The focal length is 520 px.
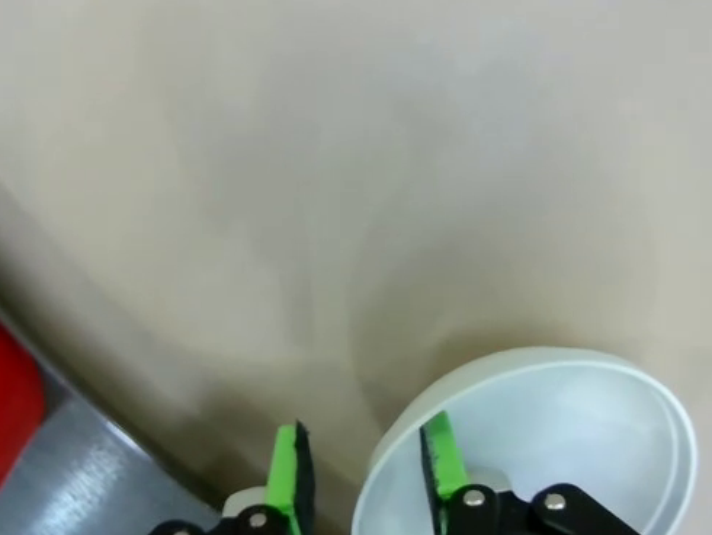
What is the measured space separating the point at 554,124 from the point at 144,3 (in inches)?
5.52

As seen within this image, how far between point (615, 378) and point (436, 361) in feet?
0.207

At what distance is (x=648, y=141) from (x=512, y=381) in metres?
0.096

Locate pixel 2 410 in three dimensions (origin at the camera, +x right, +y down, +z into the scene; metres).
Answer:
(-0.123, 0.050, 0.149)

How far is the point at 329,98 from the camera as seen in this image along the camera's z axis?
15.8cm

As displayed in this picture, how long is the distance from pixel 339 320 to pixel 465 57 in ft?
0.317

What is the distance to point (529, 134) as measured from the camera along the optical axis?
0.526ft

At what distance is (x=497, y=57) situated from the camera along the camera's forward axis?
153mm

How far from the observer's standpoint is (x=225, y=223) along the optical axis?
0.554 ft

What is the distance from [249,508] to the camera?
0.327 feet

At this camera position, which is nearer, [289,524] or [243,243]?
[289,524]

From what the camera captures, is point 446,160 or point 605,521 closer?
point 605,521

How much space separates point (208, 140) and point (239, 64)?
2.6cm

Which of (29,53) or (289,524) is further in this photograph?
(29,53)

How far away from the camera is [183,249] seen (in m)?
0.171

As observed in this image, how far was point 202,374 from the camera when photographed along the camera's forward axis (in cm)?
18.5

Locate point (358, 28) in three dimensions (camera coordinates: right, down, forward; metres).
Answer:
(0.001, -0.074, 0.151)

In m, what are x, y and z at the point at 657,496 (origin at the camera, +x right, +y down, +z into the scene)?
(0.107, 0.081, 0.153)

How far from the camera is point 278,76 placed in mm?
156

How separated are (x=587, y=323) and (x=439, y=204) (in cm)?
7.2

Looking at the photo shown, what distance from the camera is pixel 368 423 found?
0.191 m
